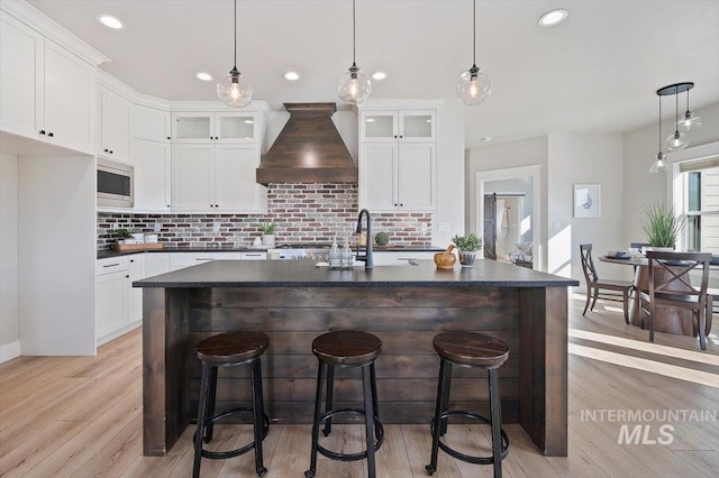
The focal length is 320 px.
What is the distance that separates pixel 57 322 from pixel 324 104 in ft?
11.8

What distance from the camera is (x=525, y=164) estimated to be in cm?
588

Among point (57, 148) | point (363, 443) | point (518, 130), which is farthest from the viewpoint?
point (518, 130)

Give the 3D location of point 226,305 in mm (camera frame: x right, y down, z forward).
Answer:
(-787, 395, 1908)

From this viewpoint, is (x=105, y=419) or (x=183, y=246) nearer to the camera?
(x=105, y=419)

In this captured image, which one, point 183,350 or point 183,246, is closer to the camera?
point 183,350

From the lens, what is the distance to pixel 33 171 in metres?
2.92

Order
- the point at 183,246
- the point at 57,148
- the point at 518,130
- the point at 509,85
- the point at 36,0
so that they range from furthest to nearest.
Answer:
1. the point at 518,130
2. the point at 183,246
3. the point at 509,85
4. the point at 57,148
5. the point at 36,0

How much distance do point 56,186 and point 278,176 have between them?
6.73 ft

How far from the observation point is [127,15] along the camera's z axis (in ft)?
7.93

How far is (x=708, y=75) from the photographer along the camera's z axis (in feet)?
11.3

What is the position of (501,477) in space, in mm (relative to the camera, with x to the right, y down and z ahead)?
(620, 1041, 1407)

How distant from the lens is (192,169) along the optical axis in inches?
161

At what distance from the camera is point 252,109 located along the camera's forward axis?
159 inches

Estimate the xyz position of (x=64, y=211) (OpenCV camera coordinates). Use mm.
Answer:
(-2681, -250, 2934)

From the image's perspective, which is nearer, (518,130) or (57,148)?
(57,148)

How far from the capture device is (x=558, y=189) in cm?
559

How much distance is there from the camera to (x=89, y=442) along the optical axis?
70.2 inches

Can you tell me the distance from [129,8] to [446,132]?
3489mm

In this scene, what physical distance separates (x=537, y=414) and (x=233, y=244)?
3911 millimetres

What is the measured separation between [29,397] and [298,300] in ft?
6.85

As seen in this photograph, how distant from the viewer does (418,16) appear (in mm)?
2436

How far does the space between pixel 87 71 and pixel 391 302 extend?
3.41 meters
